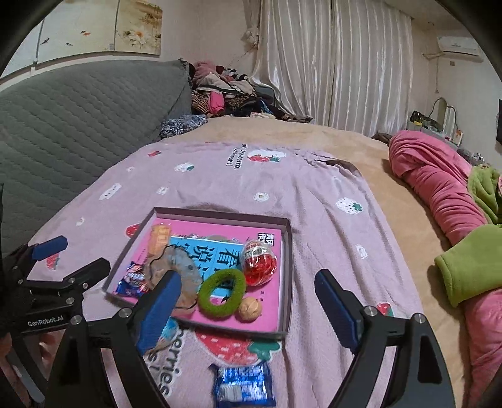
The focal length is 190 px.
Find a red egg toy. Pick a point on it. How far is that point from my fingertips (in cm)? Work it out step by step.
Where the fingertips would meet: at (250, 272), depth: about 12.9 cm
Red egg toy: at (259, 262), depth: about 28.2 cm
Ahead = object depth - fingertip depth = 28.2 - 12.9 = 15.3 cm
Right of the fingertips: about 1.5 cm
Down from the fingertips: about 2.7 cm
Straight-line distance = sqrt(ahead^2 + right^2 + down^2) = sqrt(15.3^2 + 1.5^2 + 2.7^2) = 15.6 cm
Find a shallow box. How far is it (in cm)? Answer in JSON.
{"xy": [287, 251], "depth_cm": 34.2}
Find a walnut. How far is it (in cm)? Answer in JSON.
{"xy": [249, 309], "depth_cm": 23.9}
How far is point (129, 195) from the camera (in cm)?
48.9
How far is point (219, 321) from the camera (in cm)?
24.9
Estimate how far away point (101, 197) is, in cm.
48.1
